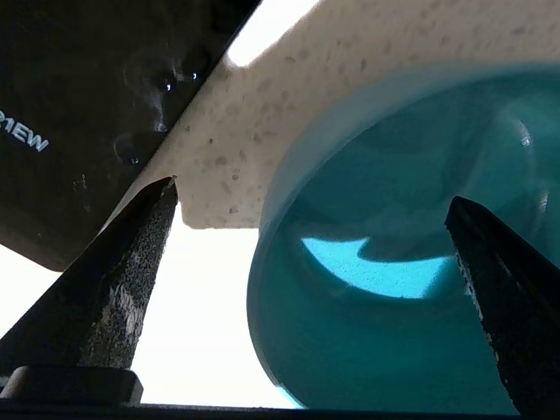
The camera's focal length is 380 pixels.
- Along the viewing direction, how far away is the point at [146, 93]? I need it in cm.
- 12.1 cm
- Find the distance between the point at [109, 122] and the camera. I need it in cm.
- 12.4 cm
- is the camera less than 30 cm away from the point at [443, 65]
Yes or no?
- Yes
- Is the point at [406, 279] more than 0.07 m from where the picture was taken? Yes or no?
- Yes
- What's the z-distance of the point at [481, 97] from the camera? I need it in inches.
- 4.9 in
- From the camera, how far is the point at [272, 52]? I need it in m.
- 0.122 m
